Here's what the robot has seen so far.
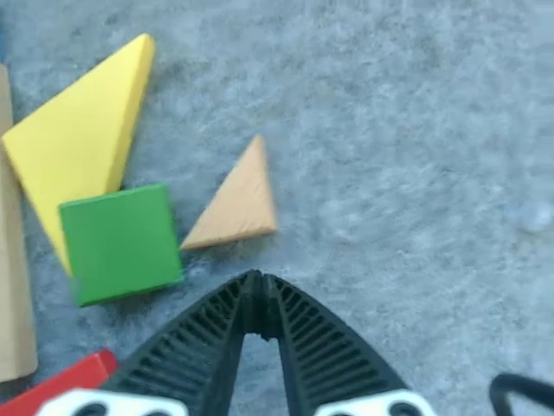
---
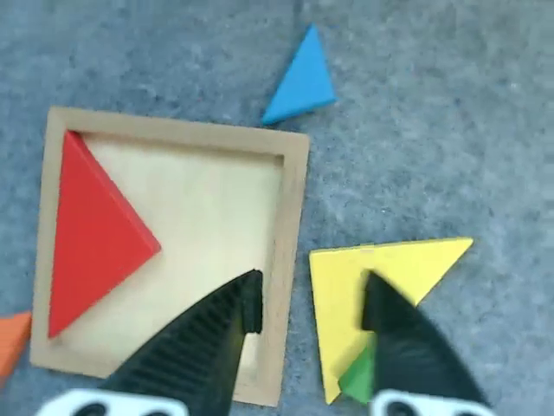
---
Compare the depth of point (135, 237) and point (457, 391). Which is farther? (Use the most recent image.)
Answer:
Point (135, 237)
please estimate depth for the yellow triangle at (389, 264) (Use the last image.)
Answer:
About 7 inches
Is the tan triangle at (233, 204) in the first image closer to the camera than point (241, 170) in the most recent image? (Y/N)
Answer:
Y
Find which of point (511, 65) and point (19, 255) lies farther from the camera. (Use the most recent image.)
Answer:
Point (19, 255)
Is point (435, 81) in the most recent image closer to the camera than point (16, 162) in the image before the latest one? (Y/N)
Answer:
N
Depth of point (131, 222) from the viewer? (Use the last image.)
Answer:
About 7 inches
